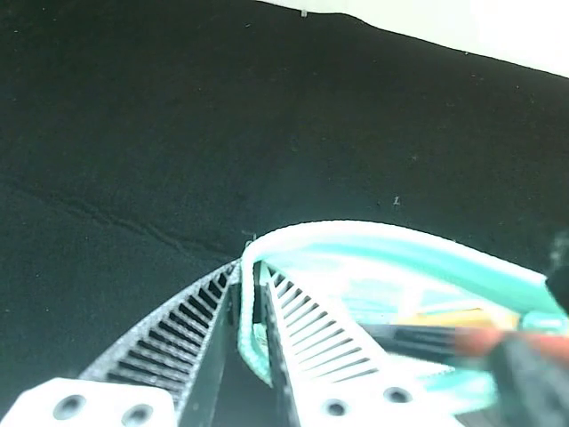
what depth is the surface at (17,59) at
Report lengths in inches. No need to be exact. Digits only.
13

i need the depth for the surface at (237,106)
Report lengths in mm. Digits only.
327

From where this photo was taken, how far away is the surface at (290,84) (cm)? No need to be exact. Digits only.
33

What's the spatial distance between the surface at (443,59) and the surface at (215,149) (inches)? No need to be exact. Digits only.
8

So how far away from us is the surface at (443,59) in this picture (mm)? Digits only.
335

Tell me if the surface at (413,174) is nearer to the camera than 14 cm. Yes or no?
No.

